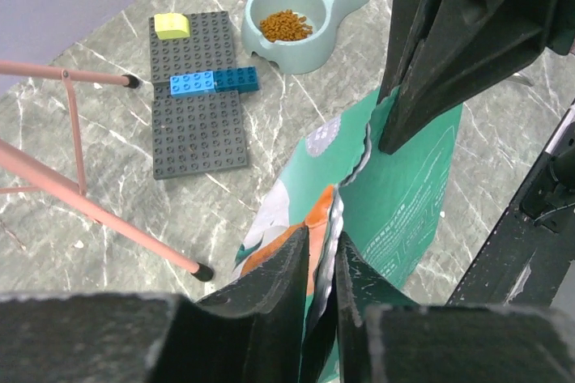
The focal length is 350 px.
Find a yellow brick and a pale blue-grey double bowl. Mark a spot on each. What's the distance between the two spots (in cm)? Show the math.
Yellow brick: pixel (172, 23), depth: about 54.2 cm
Pale blue-grey double bowl: pixel (300, 56), depth: about 55.1 cm
Gap in the image plane: about 20.7 cm
Depth gap = 55.1 - 54.2 = 0.9 cm
Total distance = sqrt(gap in the image plane^2 + depth gap^2) = sqrt(20.7^2 + 0.9^2) = 20.7 cm
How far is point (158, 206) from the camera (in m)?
0.486
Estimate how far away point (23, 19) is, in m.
0.495
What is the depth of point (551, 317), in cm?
3.4
